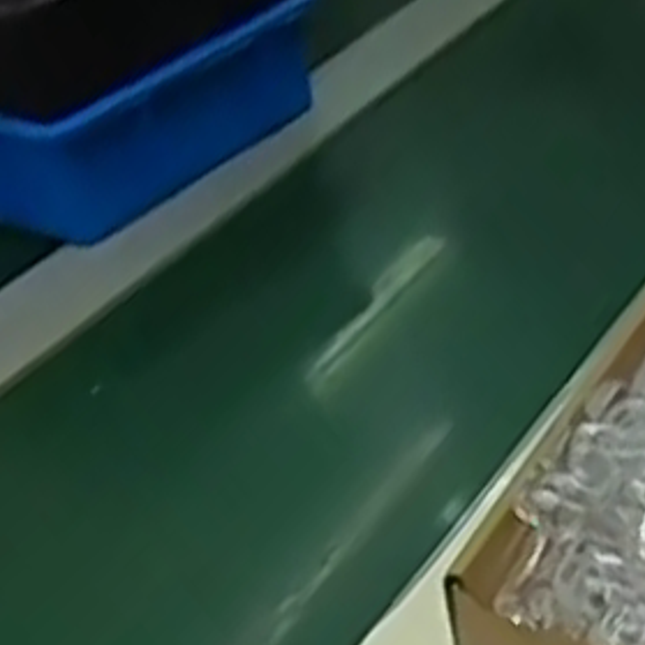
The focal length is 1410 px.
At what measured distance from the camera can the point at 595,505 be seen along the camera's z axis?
536mm

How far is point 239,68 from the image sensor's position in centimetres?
99.6

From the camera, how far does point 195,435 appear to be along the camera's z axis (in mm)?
1457

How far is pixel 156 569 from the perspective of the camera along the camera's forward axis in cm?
149.5

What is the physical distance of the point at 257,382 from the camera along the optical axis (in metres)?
1.433

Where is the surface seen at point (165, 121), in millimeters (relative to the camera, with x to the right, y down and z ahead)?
(-103, -133, 951)

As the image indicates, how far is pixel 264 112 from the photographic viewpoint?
1037 mm

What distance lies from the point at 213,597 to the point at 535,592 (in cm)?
101.9

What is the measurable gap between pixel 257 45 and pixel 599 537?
576 mm

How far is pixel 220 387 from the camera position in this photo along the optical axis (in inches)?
56.53

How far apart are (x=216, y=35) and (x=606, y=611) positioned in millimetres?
660

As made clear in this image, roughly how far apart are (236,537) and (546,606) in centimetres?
98.2

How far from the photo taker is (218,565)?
149.6cm

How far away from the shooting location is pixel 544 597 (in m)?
0.532

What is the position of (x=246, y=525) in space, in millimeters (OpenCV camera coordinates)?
(-79, 213, 1489)

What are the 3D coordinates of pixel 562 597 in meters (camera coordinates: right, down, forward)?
(0.091, 0.104, 0.526)

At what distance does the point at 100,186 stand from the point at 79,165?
0.060 ft
